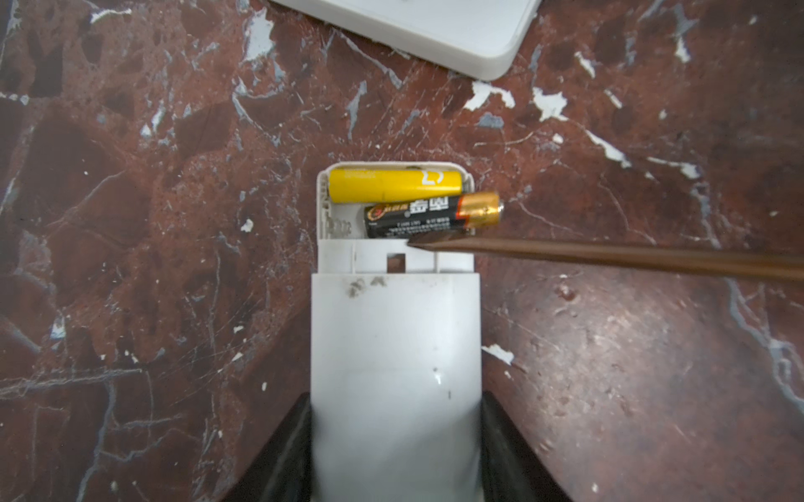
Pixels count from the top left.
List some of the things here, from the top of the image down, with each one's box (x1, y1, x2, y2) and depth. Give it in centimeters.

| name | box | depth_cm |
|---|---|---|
| white plastic box | [274, 0, 541, 80] | 8.7 |
| white plastic box | [311, 162, 482, 502] | 8.3 |
| yellow battery | [329, 169, 462, 203] | 9.4 |
| black battery | [364, 196, 466, 238] | 9.0 |

